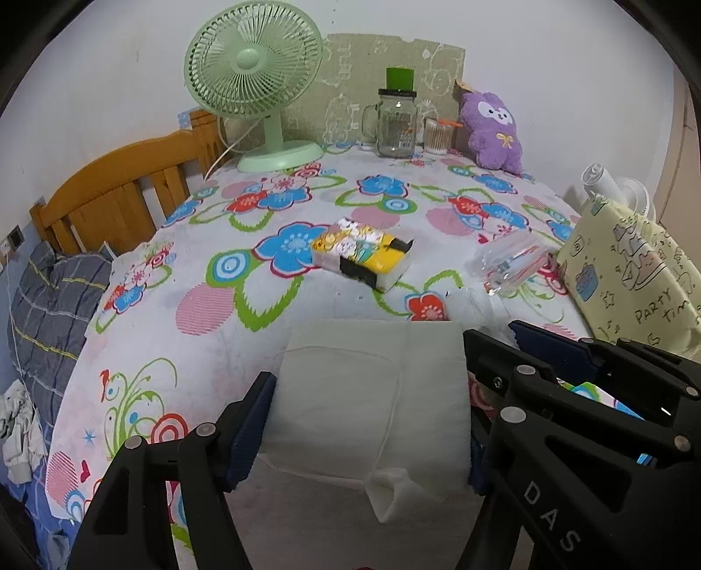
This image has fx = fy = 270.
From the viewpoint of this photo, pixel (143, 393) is fourteen centimetres away.
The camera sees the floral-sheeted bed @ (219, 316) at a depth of nineteen centimetres.
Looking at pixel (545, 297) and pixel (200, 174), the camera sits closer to pixel (545, 297).
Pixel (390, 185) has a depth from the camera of thirty-six centimetres.
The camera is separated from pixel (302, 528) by ten centimetres.
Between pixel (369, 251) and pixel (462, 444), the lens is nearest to pixel (462, 444).
